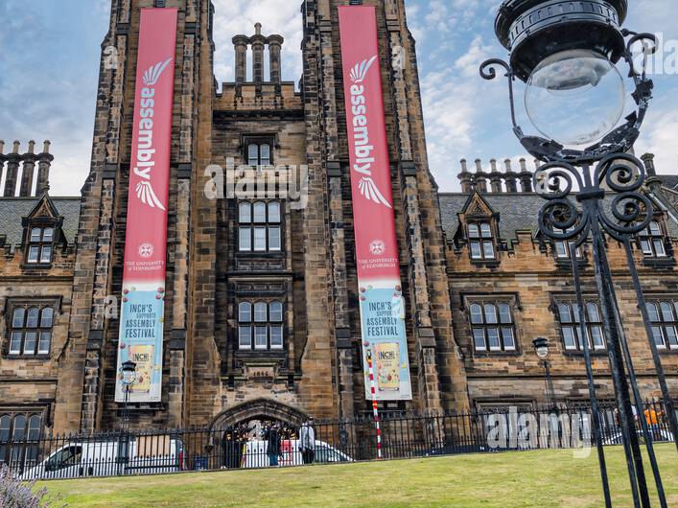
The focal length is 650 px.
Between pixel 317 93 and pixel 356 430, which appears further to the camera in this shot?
pixel 317 93

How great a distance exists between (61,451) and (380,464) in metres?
9.67

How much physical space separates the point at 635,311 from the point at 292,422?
15.9m

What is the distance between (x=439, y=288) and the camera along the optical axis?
2706 cm

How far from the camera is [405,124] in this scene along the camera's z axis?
94.6 ft

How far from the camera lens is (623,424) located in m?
4.16

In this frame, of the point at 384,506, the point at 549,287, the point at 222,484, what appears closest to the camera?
the point at 384,506

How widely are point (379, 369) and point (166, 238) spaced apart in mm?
9775

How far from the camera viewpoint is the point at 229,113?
98.9 ft

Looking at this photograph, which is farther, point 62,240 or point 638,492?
point 62,240

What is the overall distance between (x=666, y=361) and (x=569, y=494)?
66.8 feet

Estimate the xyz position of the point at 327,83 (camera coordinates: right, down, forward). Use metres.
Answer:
(-0.57, -7.72, 29.30)

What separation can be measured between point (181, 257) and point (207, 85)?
9263 millimetres

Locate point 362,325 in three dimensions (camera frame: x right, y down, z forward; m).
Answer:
(0.80, 2.69, 25.27)

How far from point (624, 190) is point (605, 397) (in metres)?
27.0

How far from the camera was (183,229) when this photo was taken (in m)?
26.0

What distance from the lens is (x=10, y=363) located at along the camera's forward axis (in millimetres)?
26306

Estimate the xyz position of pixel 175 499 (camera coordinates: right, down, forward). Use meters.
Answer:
(-3.18, 4.76, 12.52)

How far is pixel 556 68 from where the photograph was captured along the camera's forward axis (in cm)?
490

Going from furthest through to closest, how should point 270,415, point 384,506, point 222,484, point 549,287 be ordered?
point 549,287 → point 270,415 → point 222,484 → point 384,506

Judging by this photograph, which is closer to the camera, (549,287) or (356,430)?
(356,430)

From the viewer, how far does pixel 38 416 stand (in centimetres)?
2583

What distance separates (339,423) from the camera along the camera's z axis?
2138 centimetres
